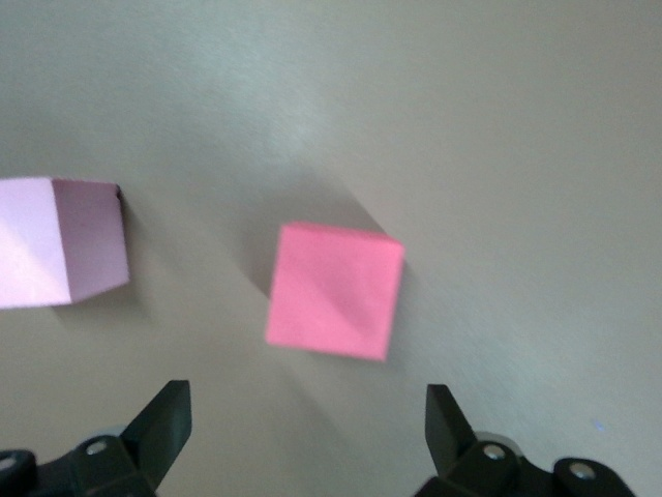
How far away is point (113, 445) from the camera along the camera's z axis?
0.105 m

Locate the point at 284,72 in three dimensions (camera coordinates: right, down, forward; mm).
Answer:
(-30, -110, 244)

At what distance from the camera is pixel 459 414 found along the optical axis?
126mm

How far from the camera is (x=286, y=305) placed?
0.648ft

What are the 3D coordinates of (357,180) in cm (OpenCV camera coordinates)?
(1.4, -4.5, 25.0)

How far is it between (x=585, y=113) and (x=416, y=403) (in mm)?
213

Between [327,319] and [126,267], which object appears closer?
[327,319]

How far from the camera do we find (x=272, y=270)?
0.257 meters

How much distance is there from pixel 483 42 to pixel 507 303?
0.533ft

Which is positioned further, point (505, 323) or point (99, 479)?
point (505, 323)

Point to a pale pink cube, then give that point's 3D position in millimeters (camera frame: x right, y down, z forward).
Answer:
(52, 241), at (-139, -6, 197)

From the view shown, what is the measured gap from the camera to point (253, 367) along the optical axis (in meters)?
0.264

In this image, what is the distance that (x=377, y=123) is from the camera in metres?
0.247

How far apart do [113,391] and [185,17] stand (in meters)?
0.244

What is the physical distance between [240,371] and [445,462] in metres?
0.173

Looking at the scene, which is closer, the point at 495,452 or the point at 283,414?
the point at 495,452

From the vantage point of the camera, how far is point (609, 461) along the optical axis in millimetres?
269

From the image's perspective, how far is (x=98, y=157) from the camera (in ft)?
0.820
